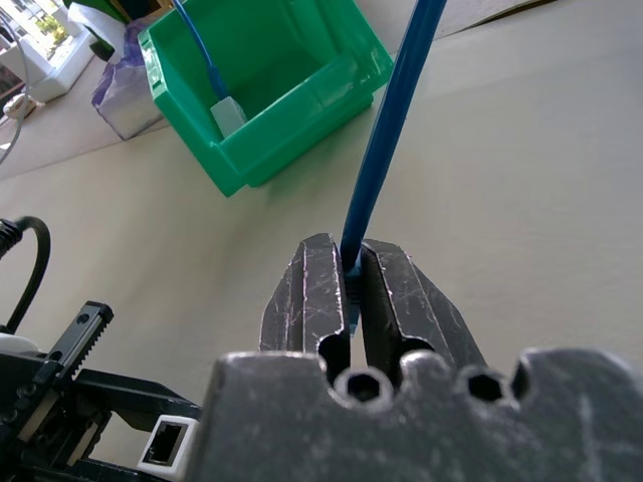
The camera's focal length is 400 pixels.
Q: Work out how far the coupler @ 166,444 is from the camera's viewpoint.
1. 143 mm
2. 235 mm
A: 1. 143 mm
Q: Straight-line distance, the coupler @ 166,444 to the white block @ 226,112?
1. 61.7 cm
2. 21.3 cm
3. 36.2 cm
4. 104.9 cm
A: 2. 21.3 cm
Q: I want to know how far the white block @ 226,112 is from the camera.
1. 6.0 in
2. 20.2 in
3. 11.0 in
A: 3. 11.0 in
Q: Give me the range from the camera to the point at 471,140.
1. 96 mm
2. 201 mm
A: 2. 201 mm
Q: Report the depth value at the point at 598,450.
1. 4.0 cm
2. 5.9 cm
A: 1. 4.0 cm
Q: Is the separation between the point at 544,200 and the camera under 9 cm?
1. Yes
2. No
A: 2. No
